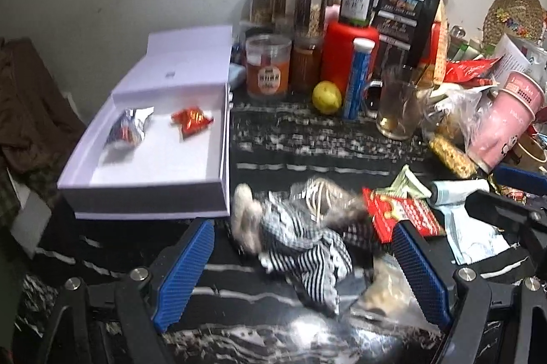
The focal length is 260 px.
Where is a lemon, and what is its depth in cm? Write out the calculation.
Location: (326, 98)
Edge pixels: (315, 86), (338, 109)
Apparent size = sqrt((338 - 315)^2 + (109 - 86)^2) = 33 px
True size ≈ 5.7 cm
Distance from the camera = focal length * true size / apparent size = 260 * 5.7 / 33 = 44.9 cm
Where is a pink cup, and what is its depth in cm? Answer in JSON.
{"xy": [510, 117], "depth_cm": 31.1}
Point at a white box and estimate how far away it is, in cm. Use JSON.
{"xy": [138, 192], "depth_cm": 23.7}
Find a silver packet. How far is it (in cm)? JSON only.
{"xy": [127, 132], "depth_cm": 30.8}
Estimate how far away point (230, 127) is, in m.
0.414
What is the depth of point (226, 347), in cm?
17.1
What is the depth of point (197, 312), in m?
0.194
